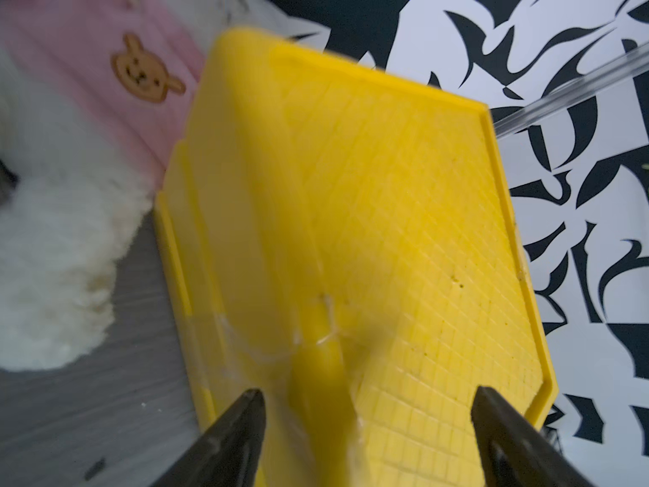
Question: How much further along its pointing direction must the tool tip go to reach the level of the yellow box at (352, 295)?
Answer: Around 0.021 m to go.

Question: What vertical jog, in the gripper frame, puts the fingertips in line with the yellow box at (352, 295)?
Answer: Shift 0.027 m up.

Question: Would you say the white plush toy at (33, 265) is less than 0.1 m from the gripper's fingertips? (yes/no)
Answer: No

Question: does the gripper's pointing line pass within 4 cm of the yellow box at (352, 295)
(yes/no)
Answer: Yes

